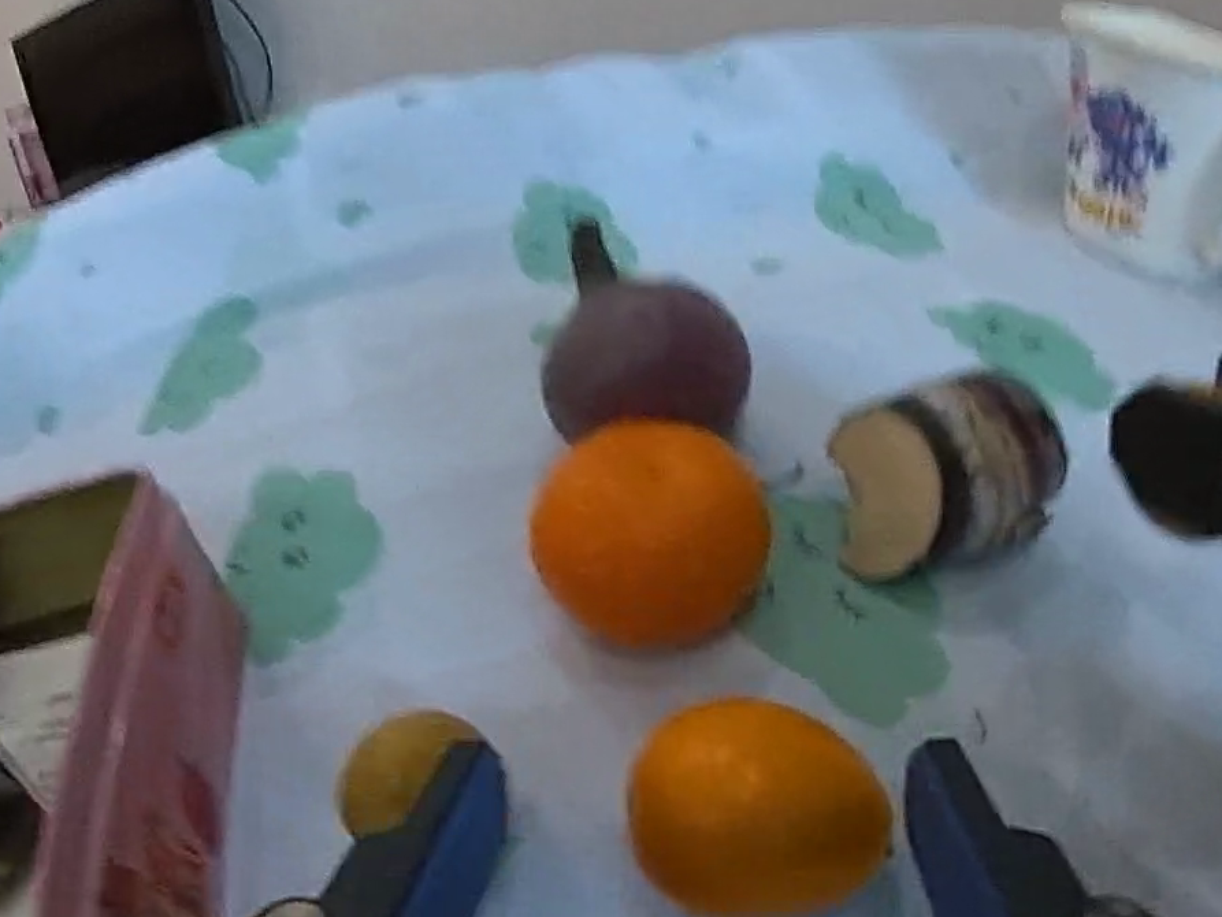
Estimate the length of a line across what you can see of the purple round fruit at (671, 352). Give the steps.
Physical size ≈ 4.6 cm
Endpoints: (557, 327), (751, 370)
Apparent size = √((751 − 557)² + (370 − 327)²) = 199 px
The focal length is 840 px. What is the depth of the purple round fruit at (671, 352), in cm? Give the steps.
Depth = focal length × physical size / apparent size = 840 × 4.6 / 199 = 19.4 cm
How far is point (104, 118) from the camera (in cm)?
133.1
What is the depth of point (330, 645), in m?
0.17
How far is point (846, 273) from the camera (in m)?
0.28
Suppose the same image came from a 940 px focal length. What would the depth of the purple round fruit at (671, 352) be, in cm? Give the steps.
Depth = focal length × physical size / apparent size = 940 × 4.6 / 199 = 21.7 cm
